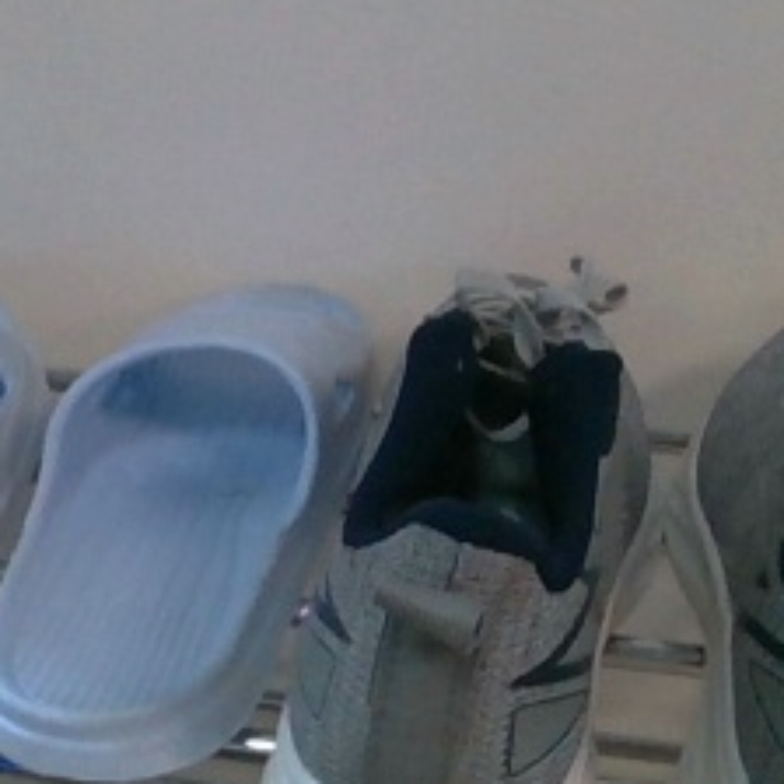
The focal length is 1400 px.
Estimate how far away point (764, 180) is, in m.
0.498
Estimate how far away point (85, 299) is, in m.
0.573
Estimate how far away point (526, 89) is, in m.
0.494
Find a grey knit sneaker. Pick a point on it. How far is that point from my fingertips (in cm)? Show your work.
Where the fingertips would meet: at (357, 710), depth ≈ 10.0 cm
Grey knit sneaker: at (432, 782), depth ≈ 30.4 cm
Forward = object depth − fingertip depth = 30.4 − 10.0 = 20.4 cm
Right of the fingertips ≈ 3.2 cm
Down from the fingertips ≈ 6.2 cm
Distance = √(forward² + right² + down²) = √(20.4² + 3.2² + 6.2²) = 21.6 cm
